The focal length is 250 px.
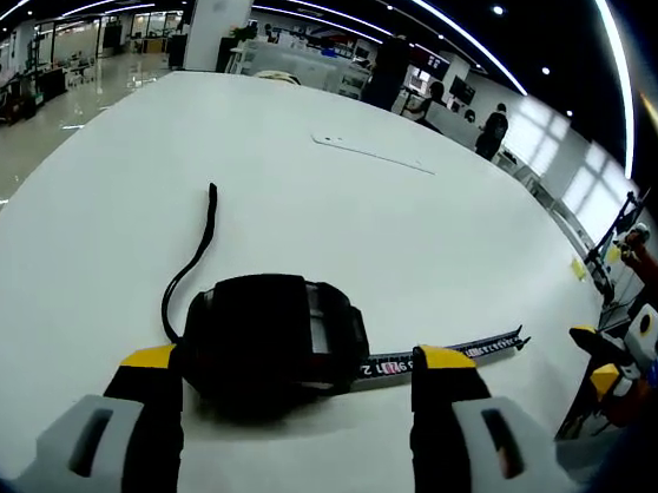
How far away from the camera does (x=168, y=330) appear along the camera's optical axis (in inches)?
4.89

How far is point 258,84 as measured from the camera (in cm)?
66.5

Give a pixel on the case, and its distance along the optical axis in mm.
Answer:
[274,333], 80 mm

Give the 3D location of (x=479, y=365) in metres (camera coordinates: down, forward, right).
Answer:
(0.118, 0.194, 0.152)

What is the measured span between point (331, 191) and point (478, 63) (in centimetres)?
727.5

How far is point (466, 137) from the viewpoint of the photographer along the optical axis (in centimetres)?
177.9

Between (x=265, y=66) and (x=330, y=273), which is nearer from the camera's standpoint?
(x=330, y=273)

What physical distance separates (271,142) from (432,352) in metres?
0.364

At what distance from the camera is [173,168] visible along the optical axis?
240 mm

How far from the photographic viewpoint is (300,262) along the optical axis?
8.34 inches

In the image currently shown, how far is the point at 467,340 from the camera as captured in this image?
21.2 centimetres

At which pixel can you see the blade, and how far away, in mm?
(493,344), 202 mm

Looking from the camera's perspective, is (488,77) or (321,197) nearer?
(321,197)

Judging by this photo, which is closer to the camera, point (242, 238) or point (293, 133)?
point (242, 238)

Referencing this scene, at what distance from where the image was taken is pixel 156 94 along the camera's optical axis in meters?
0.402

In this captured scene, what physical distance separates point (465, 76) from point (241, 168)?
25.012ft

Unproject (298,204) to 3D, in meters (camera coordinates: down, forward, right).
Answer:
(-0.046, 0.267, -0.033)

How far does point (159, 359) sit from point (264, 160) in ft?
0.938

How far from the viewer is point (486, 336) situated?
0.224 metres
